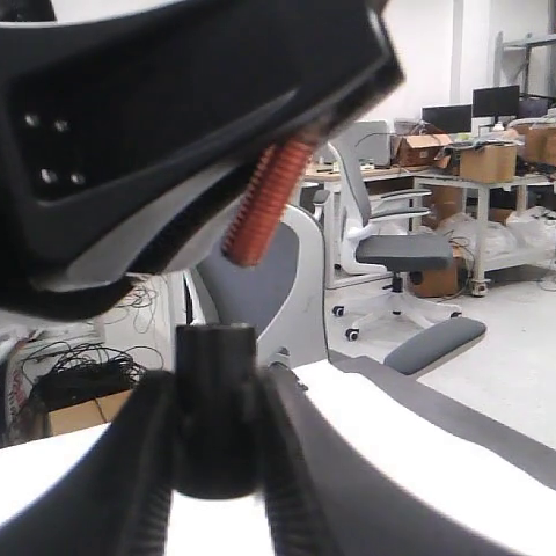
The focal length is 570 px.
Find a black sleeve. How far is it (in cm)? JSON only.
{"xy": [214, 405], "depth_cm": 10.7}
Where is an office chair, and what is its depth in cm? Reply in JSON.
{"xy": [386, 249], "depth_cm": 279.3}
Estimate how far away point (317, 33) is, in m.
0.099
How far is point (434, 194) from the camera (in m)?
3.471
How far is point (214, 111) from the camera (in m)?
0.106
